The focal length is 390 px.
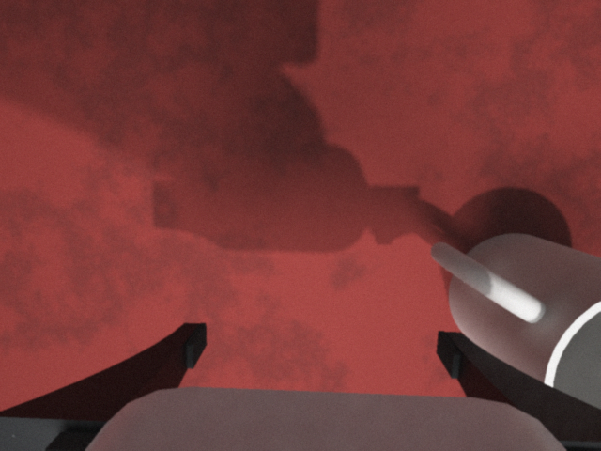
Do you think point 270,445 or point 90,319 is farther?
point 90,319

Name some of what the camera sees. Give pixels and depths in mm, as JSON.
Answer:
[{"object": "mug", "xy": [545, 318], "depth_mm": 152}]

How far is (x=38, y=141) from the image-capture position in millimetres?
235

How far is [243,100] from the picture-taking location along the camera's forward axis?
22.8cm

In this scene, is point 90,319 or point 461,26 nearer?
point 461,26

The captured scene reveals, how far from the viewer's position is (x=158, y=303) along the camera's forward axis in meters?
0.248

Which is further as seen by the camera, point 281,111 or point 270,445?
point 281,111

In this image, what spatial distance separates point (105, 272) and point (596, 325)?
28.5 cm

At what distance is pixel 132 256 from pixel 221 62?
127 millimetres

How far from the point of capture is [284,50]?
22.3 cm

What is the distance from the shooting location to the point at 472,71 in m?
0.222

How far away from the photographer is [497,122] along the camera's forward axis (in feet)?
0.741

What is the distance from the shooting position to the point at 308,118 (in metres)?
0.228

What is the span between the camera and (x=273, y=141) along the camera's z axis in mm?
231

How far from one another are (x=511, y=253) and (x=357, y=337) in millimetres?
102

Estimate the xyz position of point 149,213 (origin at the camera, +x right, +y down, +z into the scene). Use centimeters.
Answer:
(-9.1, -0.7, 24.0)

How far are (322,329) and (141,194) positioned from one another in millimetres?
138

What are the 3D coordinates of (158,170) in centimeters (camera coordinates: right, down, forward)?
(-8.5, -3.3, 23.5)
